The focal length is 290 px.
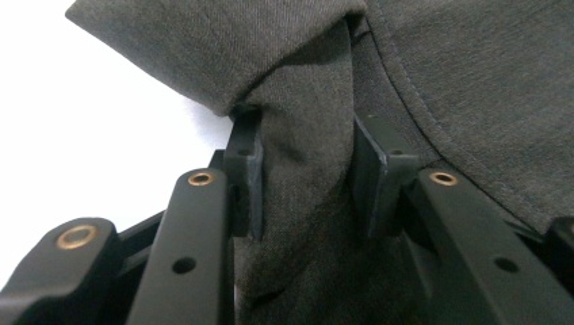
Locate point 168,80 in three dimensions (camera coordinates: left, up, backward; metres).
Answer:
(0.036, 0.025, -0.090)

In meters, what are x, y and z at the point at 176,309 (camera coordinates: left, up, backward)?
(0.016, -0.022, -0.044)

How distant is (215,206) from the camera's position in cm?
6.4

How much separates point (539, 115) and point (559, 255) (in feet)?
0.299

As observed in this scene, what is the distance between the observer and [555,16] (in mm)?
139

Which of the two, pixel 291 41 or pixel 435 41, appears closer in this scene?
pixel 291 41

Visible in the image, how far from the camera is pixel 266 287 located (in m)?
0.099

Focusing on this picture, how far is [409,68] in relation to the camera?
0.122m

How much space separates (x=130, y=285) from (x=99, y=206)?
0.072 meters

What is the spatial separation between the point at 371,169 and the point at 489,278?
1.57 inches

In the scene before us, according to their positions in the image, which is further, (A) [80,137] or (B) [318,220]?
(A) [80,137]

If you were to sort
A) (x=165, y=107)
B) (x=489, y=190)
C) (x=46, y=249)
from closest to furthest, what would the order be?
(x=46, y=249) < (x=489, y=190) < (x=165, y=107)

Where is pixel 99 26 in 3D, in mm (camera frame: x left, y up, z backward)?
(54, 39, -83)

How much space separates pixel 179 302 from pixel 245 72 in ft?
0.210

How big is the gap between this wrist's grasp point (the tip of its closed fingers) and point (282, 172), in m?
0.017

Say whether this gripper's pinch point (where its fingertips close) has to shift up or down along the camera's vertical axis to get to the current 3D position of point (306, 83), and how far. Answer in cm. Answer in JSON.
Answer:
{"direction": "up", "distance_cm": 2.0}

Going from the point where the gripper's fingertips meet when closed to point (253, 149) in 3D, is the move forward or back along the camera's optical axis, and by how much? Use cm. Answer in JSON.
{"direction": "back", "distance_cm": 2.7}

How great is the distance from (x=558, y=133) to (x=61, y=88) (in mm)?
223

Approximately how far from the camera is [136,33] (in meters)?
0.083

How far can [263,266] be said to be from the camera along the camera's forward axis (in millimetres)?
96

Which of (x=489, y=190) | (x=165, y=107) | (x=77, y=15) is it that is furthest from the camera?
(x=165, y=107)

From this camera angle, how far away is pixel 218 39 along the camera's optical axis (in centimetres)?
8.3

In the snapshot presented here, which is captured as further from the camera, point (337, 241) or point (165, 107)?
point (165, 107)

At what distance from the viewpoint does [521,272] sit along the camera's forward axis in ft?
0.161

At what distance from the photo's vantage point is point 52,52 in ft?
0.465

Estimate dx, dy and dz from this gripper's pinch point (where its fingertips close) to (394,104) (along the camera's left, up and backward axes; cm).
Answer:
(-4.0, 1.9, -1.4)

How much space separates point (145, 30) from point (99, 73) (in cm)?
7.6
